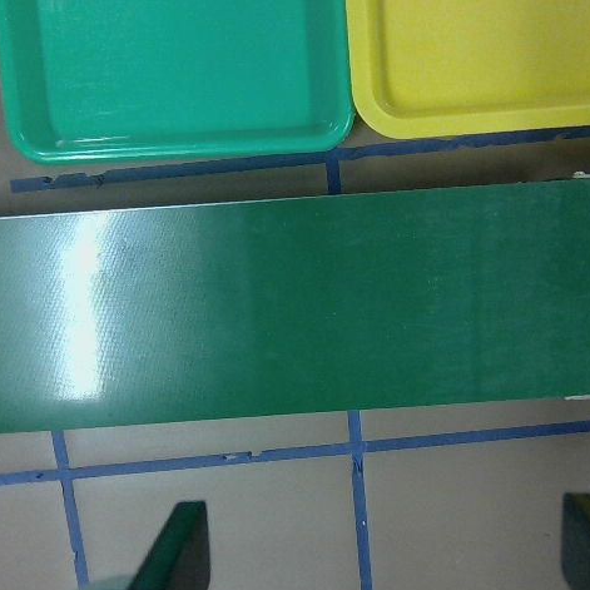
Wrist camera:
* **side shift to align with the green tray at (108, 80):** Left 0.186 metres.
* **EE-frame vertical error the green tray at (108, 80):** Up 0.198 metres.
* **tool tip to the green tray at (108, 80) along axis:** 0.295 metres.
